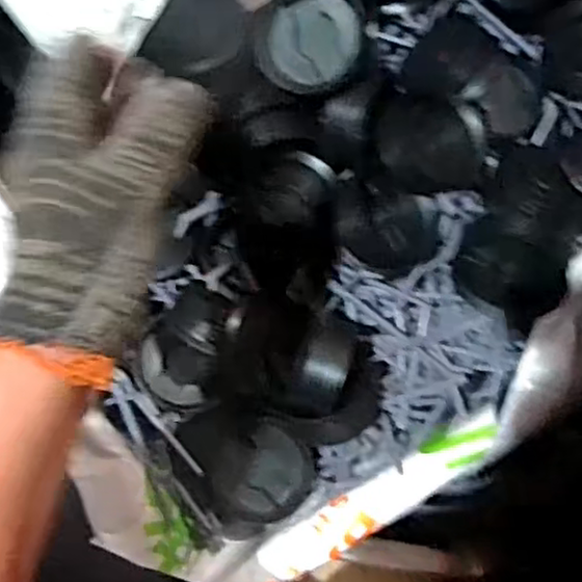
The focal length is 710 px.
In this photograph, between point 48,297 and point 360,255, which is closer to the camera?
point 48,297

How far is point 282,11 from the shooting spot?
49.7 cm

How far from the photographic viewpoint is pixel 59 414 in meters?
0.262

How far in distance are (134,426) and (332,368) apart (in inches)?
6.21

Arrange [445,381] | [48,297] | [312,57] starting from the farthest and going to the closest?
[445,381]
[312,57]
[48,297]

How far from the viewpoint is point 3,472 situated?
0.828 feet

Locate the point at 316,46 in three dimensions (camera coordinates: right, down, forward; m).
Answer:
(0.017, -0.175, 0.503)

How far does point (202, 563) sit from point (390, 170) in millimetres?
320

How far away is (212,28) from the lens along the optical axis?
1.529 feet

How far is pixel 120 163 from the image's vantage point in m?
0.248

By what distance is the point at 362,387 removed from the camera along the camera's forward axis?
0.531 m

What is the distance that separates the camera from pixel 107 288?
249mm

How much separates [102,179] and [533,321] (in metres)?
0.365

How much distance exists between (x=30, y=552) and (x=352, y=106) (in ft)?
1.176

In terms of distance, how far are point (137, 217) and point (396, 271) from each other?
0.321m

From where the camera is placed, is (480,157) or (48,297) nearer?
(48,297)

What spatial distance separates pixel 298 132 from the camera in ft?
1.731

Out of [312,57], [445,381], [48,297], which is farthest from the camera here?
[445,381]

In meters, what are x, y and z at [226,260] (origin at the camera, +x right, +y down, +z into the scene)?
(-0.052, -0.024, 0.550)

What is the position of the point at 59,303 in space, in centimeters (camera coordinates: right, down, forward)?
(-8.2, 0.5, 24.6)

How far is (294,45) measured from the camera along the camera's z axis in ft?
1.643

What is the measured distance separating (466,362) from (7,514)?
395mm

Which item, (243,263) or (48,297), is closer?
(48,297)
